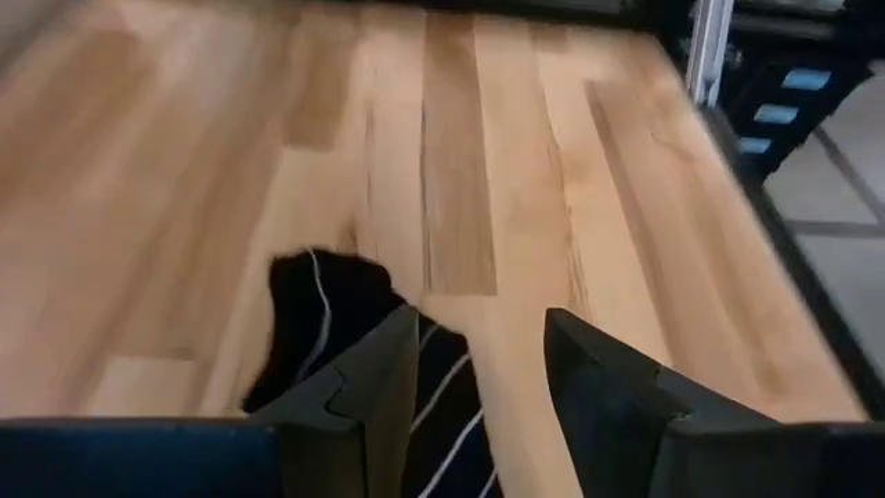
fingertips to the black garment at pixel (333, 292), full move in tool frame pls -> left by 6.8 centimetres, down by 4.2 centimetres and forward by 11.2 centimetres
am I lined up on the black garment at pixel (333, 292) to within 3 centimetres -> nope
